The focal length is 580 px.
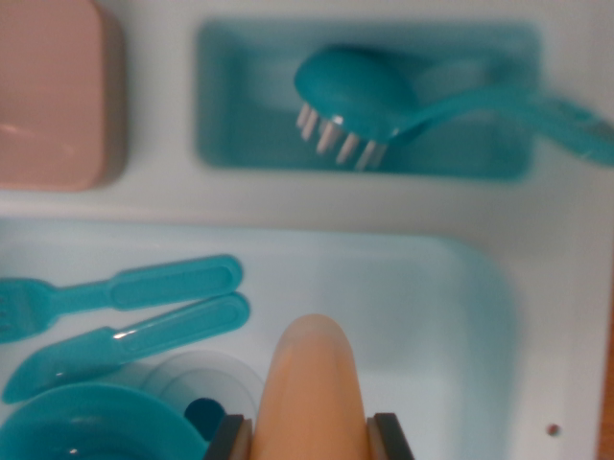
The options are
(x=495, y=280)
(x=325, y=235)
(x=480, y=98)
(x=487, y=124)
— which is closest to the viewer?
(x=480, y=98)

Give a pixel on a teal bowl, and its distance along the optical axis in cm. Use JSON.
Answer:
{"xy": [91, 426], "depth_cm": 22.6}

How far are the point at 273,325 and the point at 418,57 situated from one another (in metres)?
0.112

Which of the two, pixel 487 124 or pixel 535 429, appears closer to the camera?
pixel 535 429

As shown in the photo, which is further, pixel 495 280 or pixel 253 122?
pixel 253 122

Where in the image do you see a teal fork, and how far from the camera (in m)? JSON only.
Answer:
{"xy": [115, 287], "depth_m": 0.228}

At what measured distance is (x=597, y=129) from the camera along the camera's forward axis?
5.39 inches

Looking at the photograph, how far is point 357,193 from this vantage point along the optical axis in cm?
16.1

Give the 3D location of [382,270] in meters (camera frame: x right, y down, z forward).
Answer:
(0.027, 0.013, 0.224)

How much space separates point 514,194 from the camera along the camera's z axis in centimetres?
15.8

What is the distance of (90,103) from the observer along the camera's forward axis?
146 millimetres

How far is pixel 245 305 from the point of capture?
0.226m

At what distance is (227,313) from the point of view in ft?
0.746

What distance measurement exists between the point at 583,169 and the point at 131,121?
12.1 cm

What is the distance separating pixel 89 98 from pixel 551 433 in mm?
152

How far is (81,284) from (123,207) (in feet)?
0.263

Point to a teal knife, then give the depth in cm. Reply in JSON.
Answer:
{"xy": [134, 343], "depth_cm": 23.1}

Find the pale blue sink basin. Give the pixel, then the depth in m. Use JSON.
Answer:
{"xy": [432, 316], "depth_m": 0.226}

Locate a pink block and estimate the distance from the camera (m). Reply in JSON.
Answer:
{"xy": [53, 91], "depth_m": 0.146}

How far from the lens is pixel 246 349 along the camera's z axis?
23.0cm

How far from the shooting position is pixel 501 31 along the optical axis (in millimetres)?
161

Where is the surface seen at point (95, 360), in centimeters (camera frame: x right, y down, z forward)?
(-8.5, 4.9, 23.3)

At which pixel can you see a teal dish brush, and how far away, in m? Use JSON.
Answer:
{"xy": [365, 96], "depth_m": 0.167}
